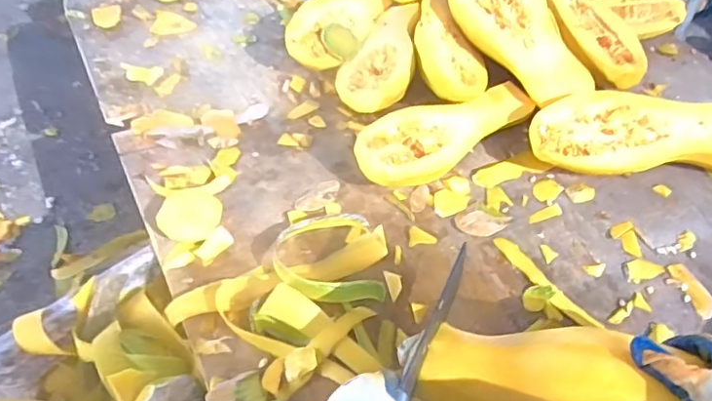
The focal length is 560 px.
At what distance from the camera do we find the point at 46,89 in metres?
1.405

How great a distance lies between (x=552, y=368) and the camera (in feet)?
1.489

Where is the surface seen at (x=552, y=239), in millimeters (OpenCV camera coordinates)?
(253, 49, 681)

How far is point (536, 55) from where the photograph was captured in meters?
0.831

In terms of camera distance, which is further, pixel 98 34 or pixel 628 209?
pixel 98 34

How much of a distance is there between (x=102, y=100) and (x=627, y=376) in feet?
2.595

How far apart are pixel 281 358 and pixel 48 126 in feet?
3.172

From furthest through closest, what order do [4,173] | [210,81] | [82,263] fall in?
1. [4,173]
2. [82,263]
3. [210,81]

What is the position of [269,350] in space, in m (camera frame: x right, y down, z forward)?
(-0.087, 0.158, 0.597)

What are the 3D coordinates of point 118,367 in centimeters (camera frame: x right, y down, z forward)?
(-23.0, 16.8, 59.2)

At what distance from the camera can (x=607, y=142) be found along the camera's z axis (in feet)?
2.419

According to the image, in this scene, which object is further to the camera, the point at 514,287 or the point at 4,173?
the point at 4,173

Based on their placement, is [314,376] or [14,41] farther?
[14,41]

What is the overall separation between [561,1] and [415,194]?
18.78 inches

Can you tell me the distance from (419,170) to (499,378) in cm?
31.5

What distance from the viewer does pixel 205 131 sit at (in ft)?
2.757

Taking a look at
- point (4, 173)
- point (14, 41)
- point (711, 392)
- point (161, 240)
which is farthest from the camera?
point (14, 41)

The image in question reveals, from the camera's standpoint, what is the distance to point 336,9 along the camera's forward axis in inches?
38.39

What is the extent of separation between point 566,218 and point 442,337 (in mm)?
280

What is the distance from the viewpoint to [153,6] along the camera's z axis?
1.070 metres

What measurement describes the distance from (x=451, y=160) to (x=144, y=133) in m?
0.423

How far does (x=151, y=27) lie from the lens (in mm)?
1022

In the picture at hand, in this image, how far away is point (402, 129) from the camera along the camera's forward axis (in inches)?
29.37
